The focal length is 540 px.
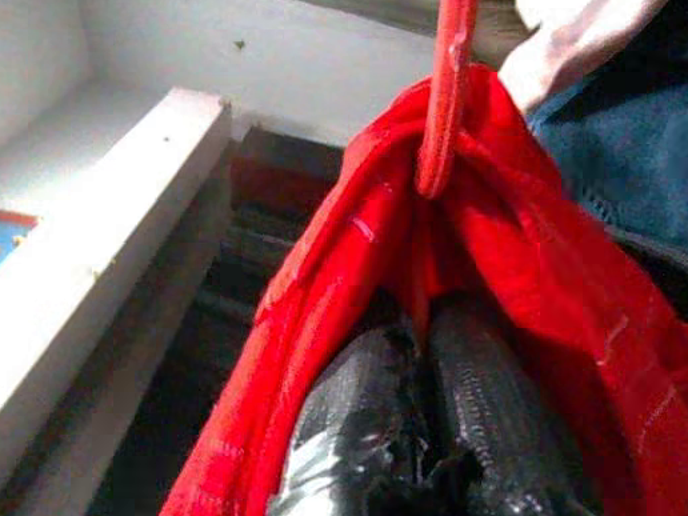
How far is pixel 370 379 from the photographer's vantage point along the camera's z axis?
67 mm

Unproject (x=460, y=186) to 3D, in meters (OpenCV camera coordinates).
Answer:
(0.019, -0.012, 0.088)

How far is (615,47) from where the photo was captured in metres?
0.186

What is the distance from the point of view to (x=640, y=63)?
0.685ft

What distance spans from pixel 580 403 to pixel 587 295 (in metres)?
0.017

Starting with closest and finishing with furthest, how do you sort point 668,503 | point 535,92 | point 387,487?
point 387,487 < point 668,503 < point 535,92

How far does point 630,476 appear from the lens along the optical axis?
0.075m

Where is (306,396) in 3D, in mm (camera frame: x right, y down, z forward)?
(-5, 18, 69)

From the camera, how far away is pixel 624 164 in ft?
0.820

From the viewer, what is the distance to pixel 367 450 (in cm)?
5.7

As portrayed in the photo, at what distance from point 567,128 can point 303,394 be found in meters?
0.260

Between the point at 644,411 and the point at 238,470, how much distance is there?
0.059 m

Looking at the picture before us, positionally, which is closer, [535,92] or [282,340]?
[282,340]

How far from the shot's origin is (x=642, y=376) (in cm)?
7.9

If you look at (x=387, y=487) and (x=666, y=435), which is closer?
(x=387, y=487)

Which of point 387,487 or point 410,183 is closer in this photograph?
point 387,487

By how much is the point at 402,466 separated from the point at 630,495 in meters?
0.041

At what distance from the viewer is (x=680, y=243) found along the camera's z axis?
0.219 m

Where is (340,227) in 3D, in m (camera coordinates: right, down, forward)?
(0.000, -0.005, 0.083)

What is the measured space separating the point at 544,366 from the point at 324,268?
0.123 ft

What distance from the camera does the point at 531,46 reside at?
0.229m

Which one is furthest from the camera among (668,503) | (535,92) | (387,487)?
(535,92)

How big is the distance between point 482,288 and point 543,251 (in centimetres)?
1.2
